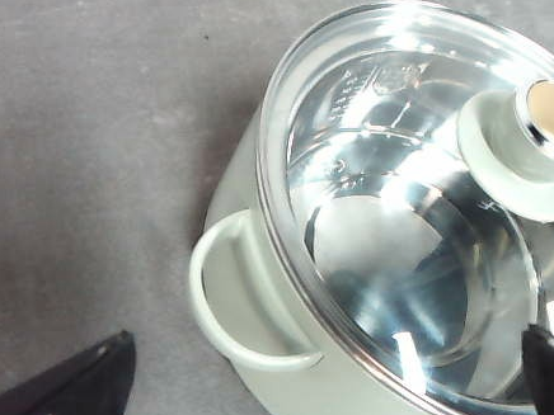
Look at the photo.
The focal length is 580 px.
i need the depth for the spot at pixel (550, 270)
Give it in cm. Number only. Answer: 36.5
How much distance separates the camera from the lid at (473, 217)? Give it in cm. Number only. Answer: 40.4
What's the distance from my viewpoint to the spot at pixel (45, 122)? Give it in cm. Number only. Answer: 39.6
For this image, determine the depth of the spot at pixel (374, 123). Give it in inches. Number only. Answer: 14.9
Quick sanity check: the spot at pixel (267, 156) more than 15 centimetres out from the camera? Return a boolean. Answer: True
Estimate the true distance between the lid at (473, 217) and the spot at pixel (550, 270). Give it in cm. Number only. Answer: 6.5
